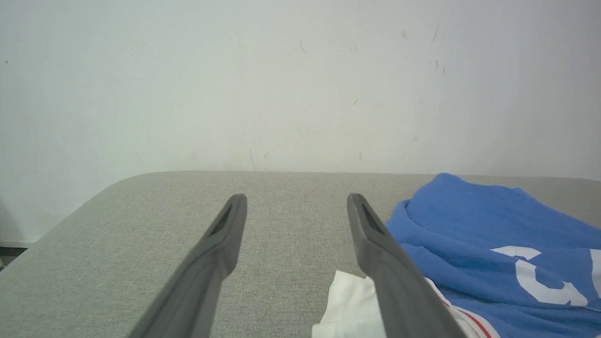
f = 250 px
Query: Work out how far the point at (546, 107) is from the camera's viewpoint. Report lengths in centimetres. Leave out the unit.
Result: 56.0
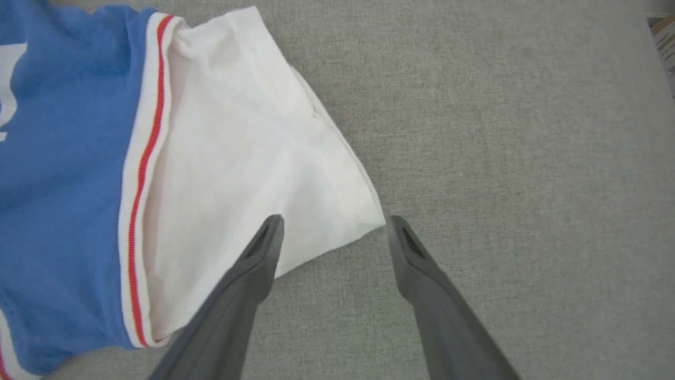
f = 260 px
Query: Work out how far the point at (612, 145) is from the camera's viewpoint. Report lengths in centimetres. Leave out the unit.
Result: 15.5
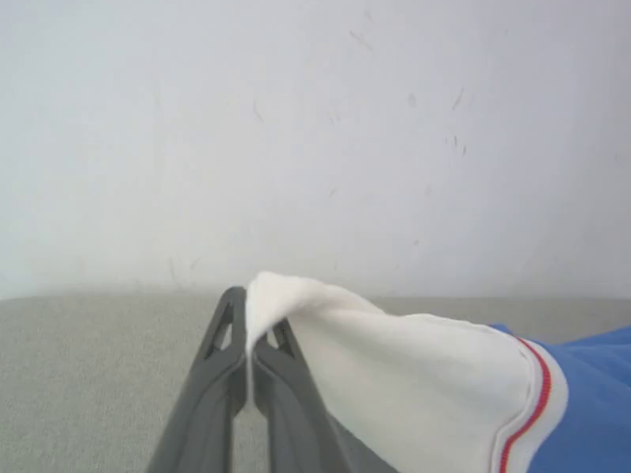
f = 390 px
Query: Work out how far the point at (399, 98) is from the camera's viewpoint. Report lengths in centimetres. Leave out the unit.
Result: 55.5
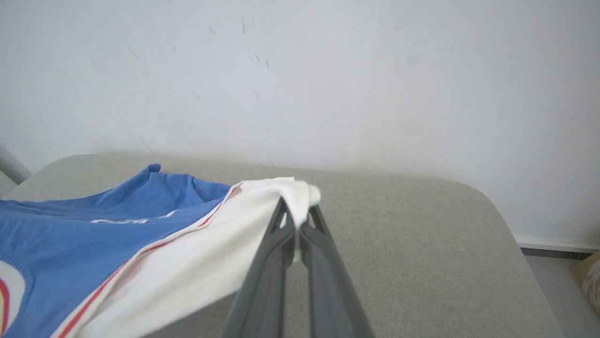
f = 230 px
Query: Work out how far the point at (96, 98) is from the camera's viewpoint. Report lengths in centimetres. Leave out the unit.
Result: 59.9
